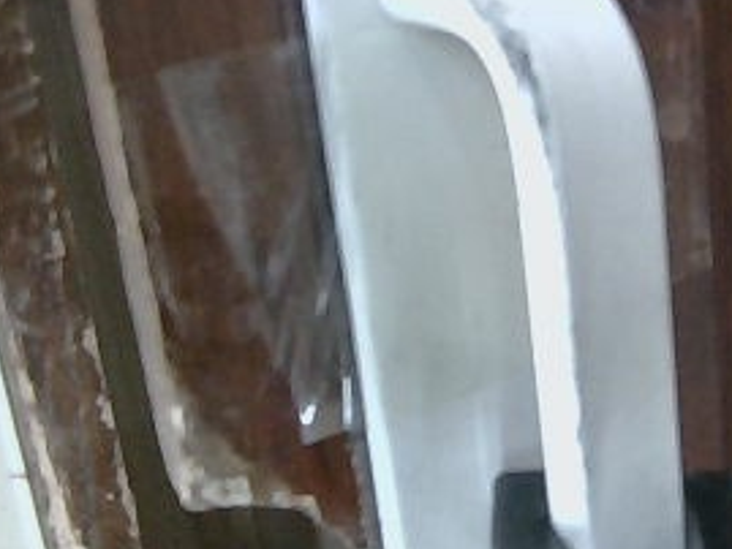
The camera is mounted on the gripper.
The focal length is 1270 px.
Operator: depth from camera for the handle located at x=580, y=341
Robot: 0.123 meters.
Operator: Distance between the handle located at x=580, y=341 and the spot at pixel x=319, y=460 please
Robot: 0.049 meters.
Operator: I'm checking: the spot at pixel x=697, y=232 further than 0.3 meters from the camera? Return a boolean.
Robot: False
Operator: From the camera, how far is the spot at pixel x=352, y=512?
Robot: 0.163 meters.
